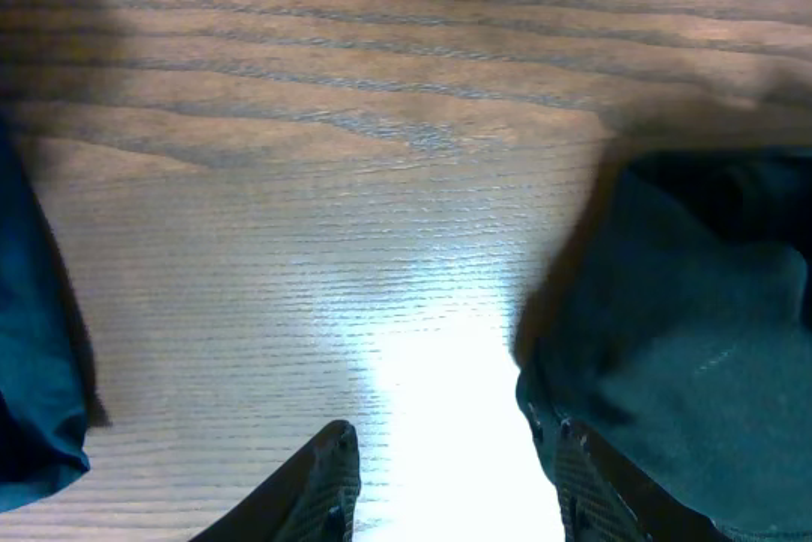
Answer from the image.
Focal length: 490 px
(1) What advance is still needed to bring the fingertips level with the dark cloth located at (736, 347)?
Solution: 0.066 meters
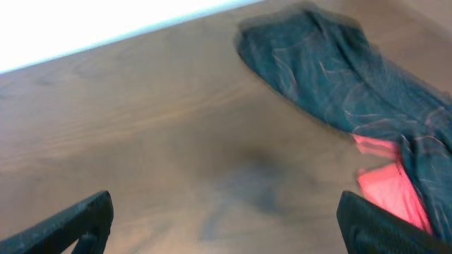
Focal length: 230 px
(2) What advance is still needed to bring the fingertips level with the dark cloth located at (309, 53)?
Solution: 0.372 meters
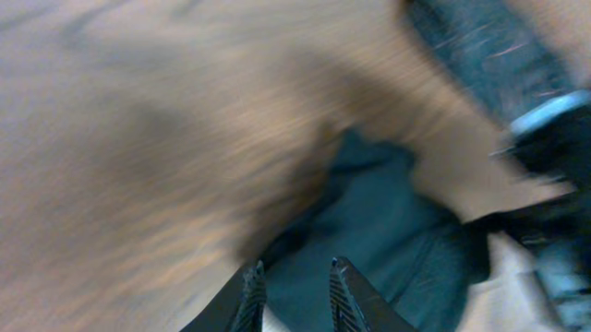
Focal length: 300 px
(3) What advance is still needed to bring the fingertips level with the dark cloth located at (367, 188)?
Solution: 0.173 meters
